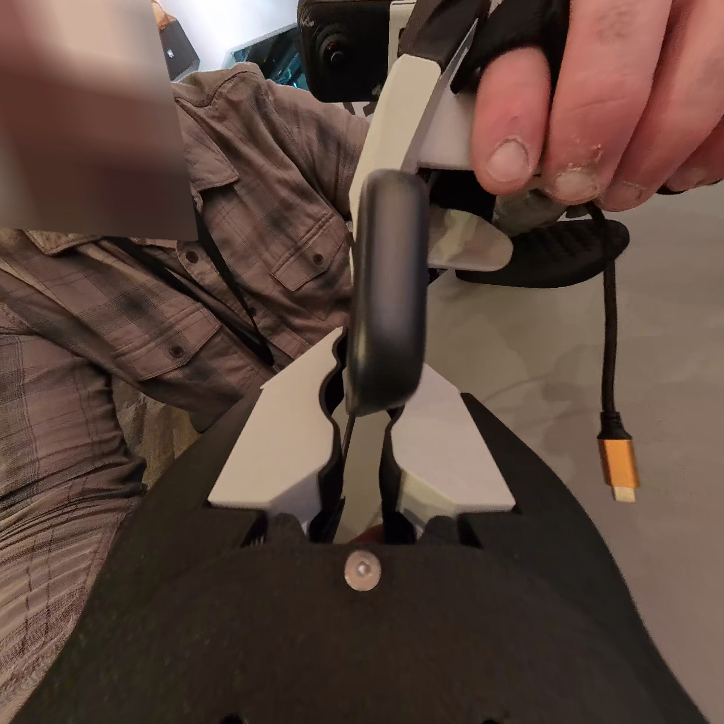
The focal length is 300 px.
The distance from the camera to the surface at (545, 170) comes out to 3.7 inches.
From the viewpoint of this photo, the orange plug located at (619, 466) is 4.1 inches away.
The vector from the surface at (422, 49) to the orange plug located at (619, 466) has a length of 5.7 inches.
